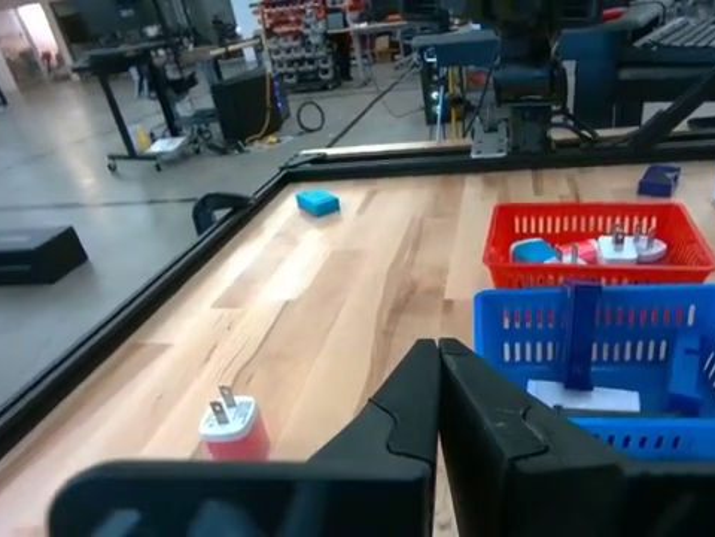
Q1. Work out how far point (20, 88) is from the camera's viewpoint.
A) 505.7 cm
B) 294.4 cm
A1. A

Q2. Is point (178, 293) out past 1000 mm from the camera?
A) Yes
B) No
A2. B

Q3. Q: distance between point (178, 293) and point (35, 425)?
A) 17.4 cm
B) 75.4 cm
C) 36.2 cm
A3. A

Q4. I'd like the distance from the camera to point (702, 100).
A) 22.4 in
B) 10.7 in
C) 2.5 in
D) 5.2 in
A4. A

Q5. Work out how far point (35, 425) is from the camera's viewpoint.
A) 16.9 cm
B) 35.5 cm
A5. B

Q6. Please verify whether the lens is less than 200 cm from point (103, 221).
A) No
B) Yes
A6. A

